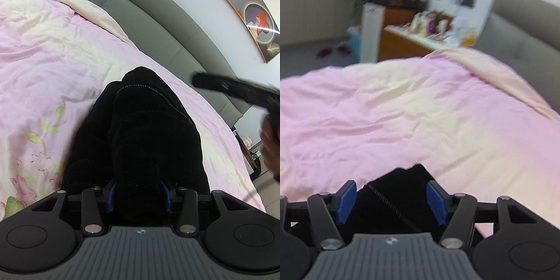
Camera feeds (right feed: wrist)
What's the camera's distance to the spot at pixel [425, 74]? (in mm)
693 millimeters.
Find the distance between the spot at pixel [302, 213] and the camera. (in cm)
7.7 centimeters.
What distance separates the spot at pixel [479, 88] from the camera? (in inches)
28.8 inches.
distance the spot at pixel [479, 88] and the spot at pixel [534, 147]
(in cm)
31.3 centimeters.
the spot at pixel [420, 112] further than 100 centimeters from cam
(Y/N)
N.
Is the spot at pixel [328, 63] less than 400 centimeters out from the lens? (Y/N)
Y.
